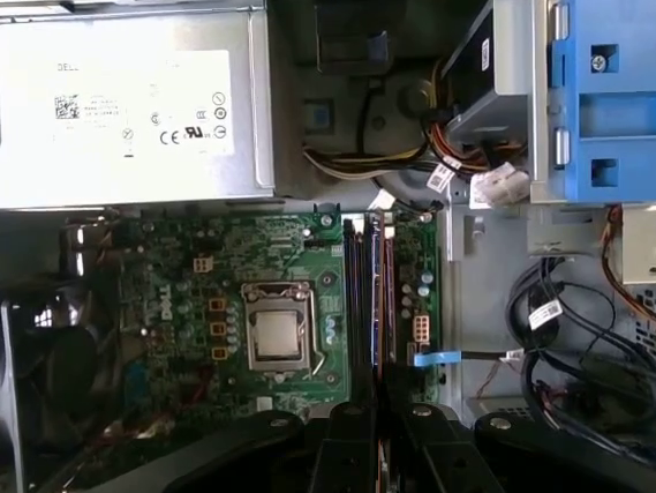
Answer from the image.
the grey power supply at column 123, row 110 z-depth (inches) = 7.5
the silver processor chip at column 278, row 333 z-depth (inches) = 13.3
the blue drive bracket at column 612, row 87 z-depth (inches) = 6.6
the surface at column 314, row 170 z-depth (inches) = 13.4
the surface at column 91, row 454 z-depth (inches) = 12.4
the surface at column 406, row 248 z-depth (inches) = 13.1
